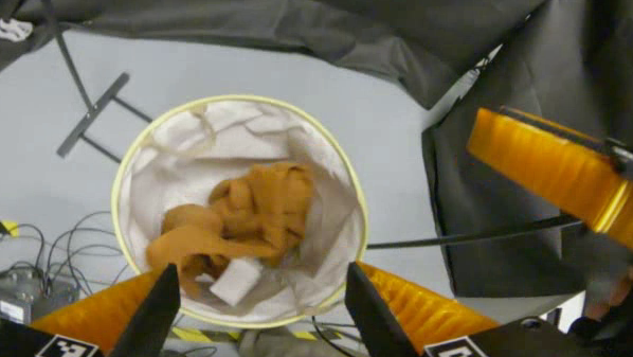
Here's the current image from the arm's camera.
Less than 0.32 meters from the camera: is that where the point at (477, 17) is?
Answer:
Nope
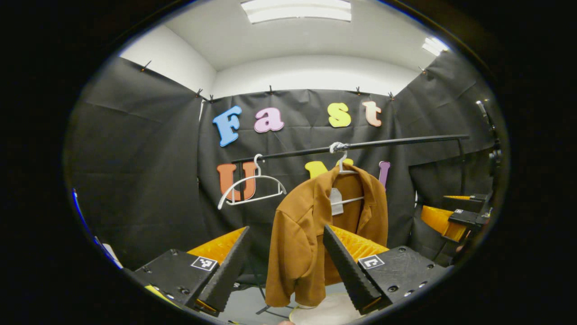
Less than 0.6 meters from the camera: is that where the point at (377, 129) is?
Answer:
Nope
